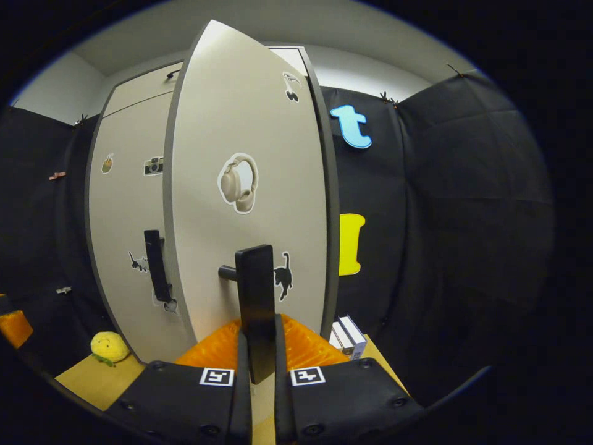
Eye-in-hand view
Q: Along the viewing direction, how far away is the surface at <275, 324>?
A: 0.111 m from the camera.
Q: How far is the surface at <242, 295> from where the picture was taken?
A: I'd say 0.096 m.
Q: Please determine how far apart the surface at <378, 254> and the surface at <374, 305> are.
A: Estimated: 0.259 m.
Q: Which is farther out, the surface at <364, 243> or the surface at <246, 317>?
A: The surface at <364, 243> is further.
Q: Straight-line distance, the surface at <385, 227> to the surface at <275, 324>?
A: It comes to 0.658 m.
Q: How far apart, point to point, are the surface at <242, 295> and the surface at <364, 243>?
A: Around 0.618 m, point to point.
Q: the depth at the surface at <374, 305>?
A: Around 0.678 m.
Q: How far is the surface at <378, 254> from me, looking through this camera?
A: 0.661 m.
